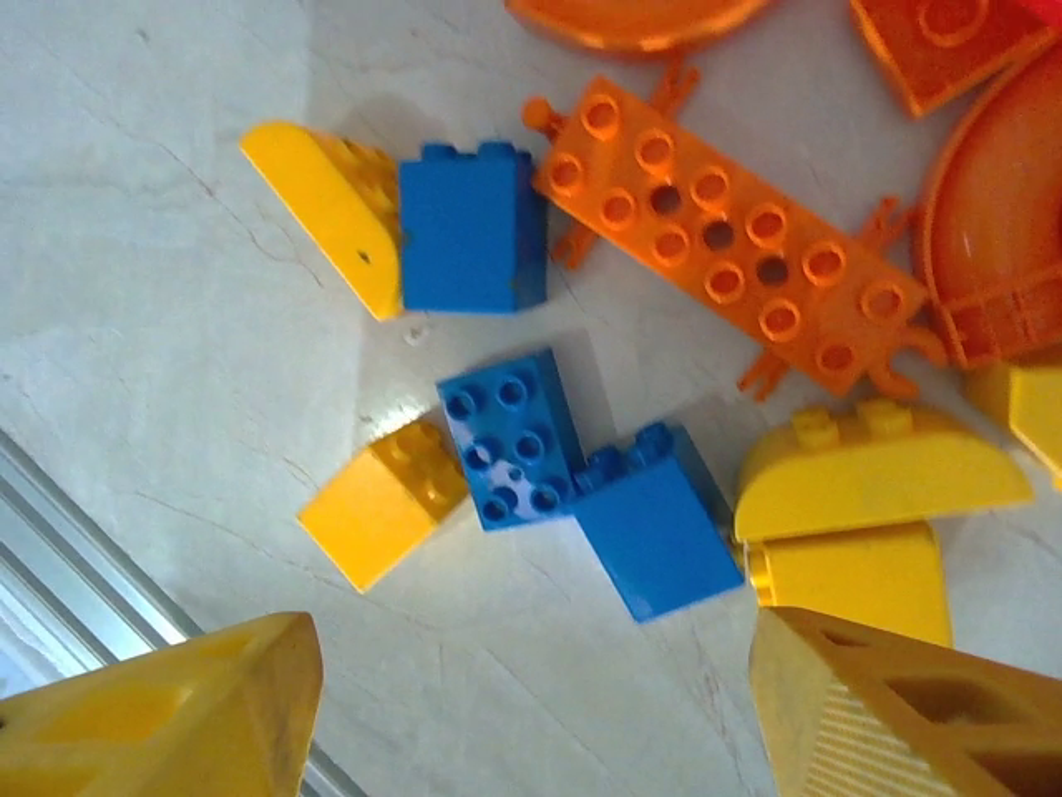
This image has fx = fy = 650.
depth at the small blue four-stud plastic brick seen at (x=647, y=502): 6.6in.
sensor-to-smooth yellow plastic brick seen at (x=337, y=183) distance: 6.8in.
the small blue four-stud plastic brick seen at (x=647, y=502) width estimate: 1.5in.
3D dist the small blue four-stud plastic brick seen at (x=647, y=502) to the smooth yellow plastic brick seen at (x=337, y=183): 4.6in.
